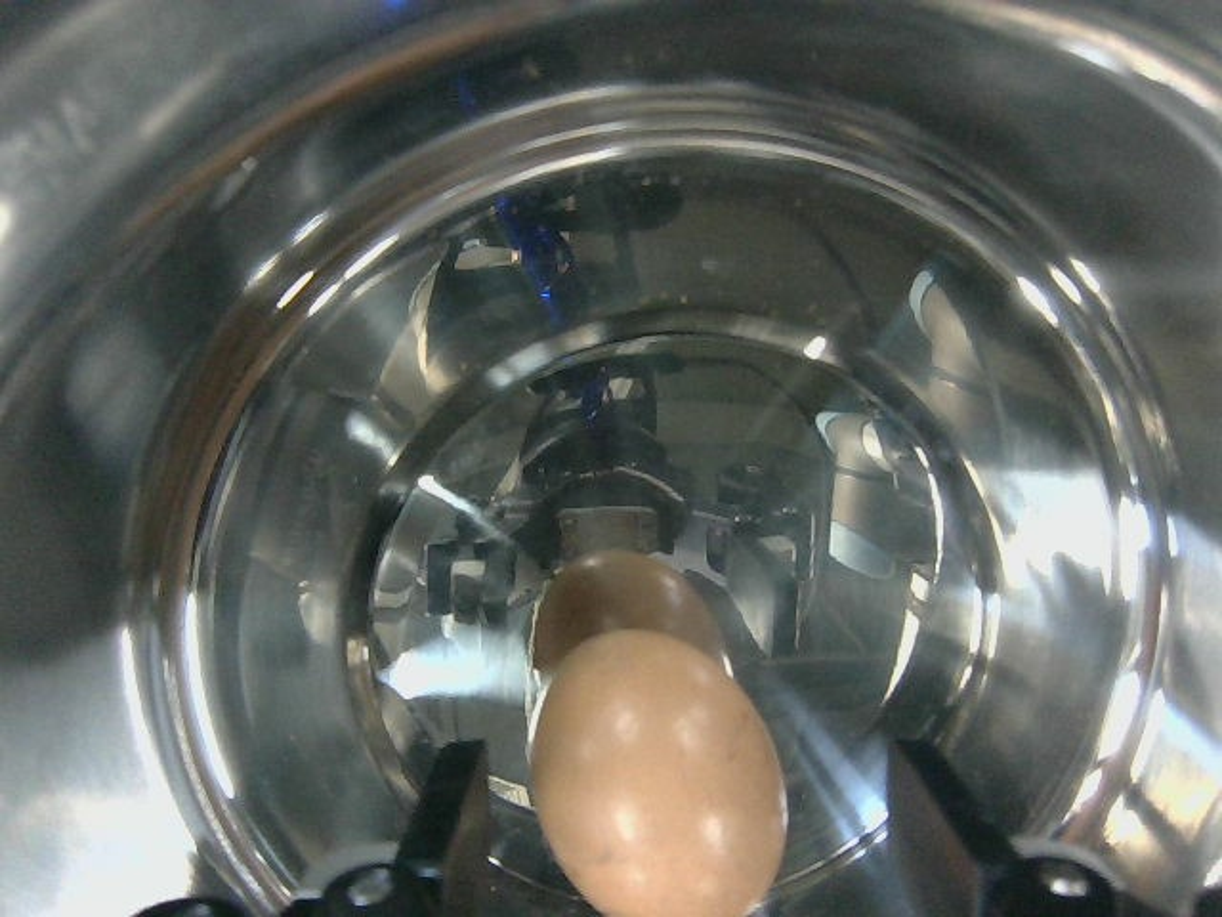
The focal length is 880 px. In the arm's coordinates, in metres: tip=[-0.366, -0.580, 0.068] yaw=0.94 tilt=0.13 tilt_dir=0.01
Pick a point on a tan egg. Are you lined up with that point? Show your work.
Tan egg: pixel (655, 768)
Where the gripper would land: (684, 778)
Offset right in the picture ≈ -0.008 m
Offset up in the picture ≈ 0.016 m
Picture right, in the arm's axes = (cos(yaw), sin(yaw)) = (cos(0.94), sin(0.94)) = (0.590, 0.808)
Picture up, in the arm's axes = (-sin(yaw), cos(yaw)) = (-0.808, 0.590)
Move = offset right × picture right + offset up × picture up = -0.008 × (0.590, 0.808) + 0.016 × (-0.808, 0.590) = (-0.018, 0.003) m
New position = tip + move = (-0.366, -0.580) + (-0.018, 0.003) = (-0.384, -0.577) m
Length of the move = √((-0.018)² + 0.003²) = 0.018 m
Lined up (within 0.02 m)? 0.018 < 0.02, so yes
